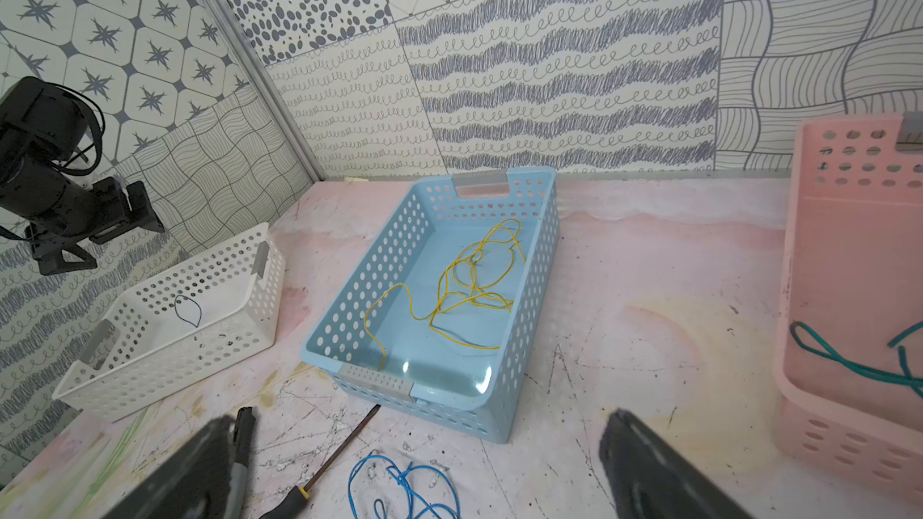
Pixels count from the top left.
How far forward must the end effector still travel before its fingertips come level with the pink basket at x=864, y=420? Looking down the gripper's axis, the fingertips are behind the pink basket at x=864, y=420 by 70 millimetres.
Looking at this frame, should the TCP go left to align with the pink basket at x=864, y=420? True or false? false
